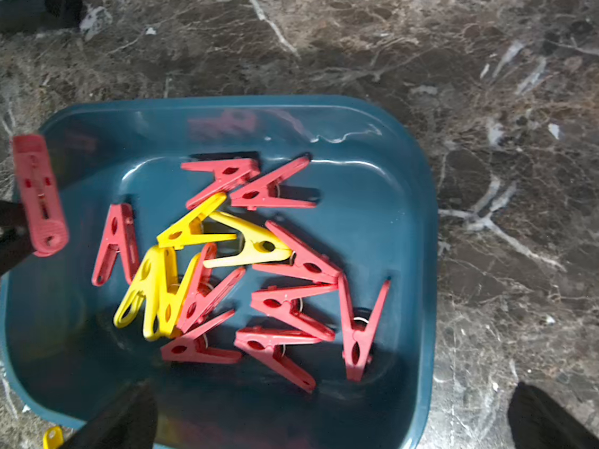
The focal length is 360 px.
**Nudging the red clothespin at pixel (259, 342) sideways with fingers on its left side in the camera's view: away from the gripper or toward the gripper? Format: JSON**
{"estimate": "toward the gripper"}

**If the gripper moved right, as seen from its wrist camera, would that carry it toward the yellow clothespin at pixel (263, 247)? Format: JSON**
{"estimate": "no"}

